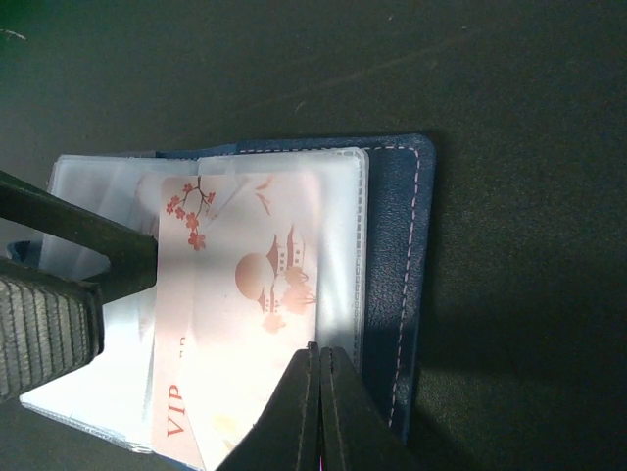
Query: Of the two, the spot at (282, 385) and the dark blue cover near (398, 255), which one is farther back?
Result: the dark blue cover near (398, 255)
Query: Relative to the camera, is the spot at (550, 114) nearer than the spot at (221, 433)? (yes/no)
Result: yes
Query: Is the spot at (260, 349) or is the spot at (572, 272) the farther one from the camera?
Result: the spot at (260, 349)
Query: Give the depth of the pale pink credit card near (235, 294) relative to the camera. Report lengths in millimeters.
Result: roughly 107 millimetres
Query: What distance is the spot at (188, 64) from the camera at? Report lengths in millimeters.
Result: roughly 147 millimetres
